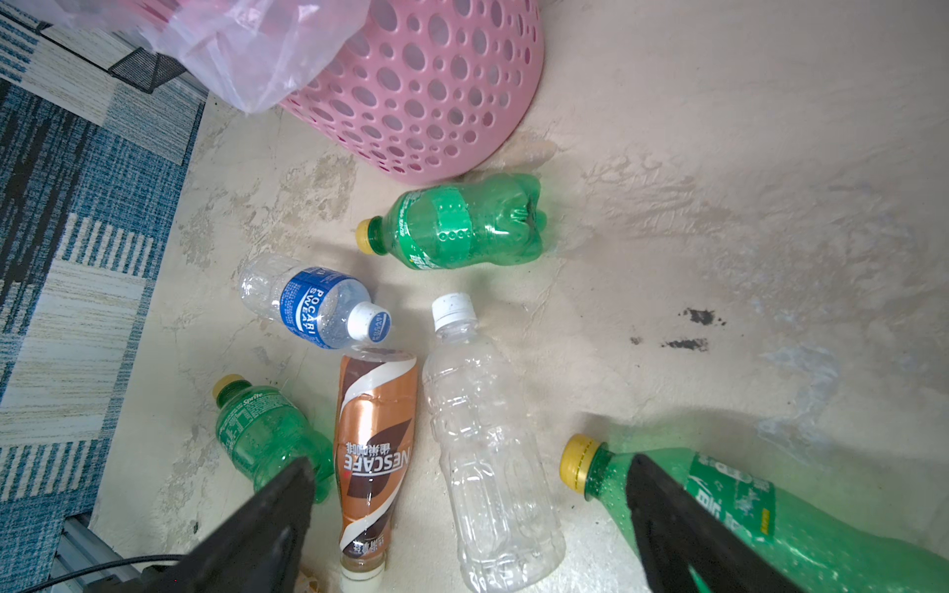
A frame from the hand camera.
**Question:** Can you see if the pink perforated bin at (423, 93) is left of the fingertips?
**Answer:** yes

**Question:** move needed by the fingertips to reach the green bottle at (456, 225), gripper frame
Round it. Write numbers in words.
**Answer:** one centimetre to the left / two centimetres up / sixteen centimetres forward

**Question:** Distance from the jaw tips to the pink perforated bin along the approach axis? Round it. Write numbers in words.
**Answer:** eighteen centimetres

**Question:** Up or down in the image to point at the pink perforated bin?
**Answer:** up

